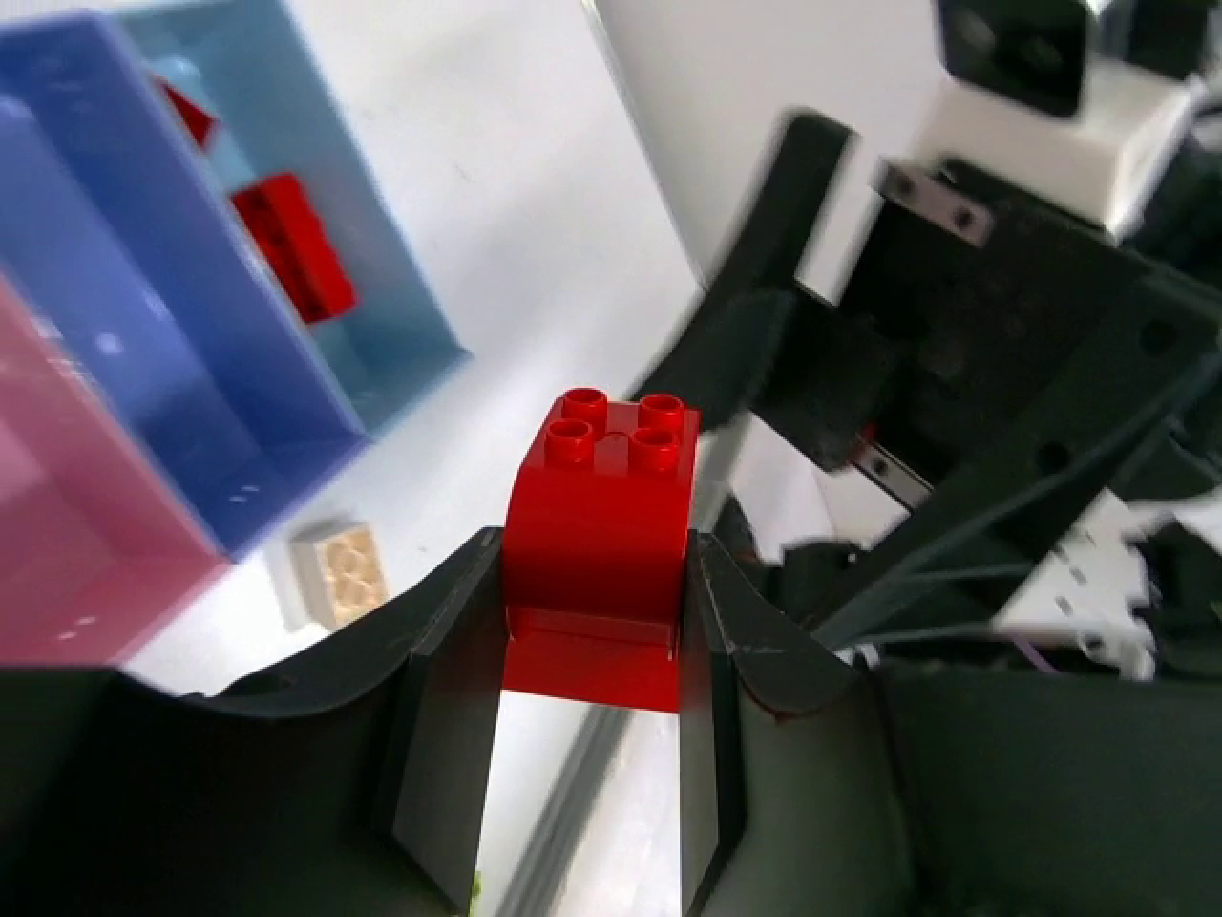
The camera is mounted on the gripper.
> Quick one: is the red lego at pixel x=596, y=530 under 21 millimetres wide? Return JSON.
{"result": false}
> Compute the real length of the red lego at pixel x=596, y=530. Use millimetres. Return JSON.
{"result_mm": 60}
